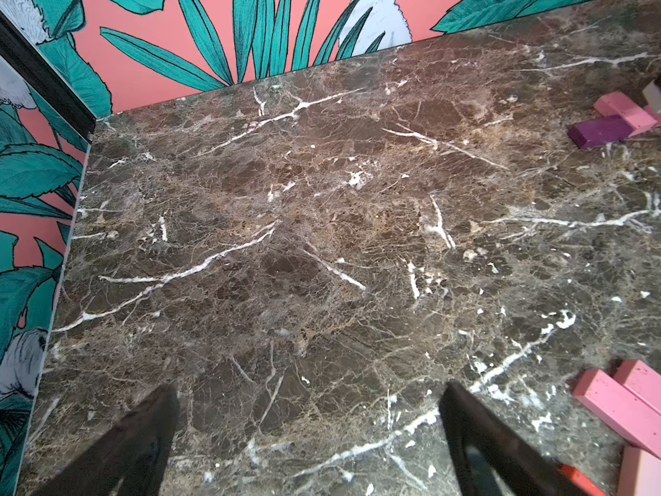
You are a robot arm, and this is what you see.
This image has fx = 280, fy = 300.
(1) For a student exercise: find the displacement, in the gripper frame, from the fingertips to the pink block located at <621, 404>. In metres, please. Use signs: + is left and down and forward.
Solution: [-0.260, 0.129, 0.086]
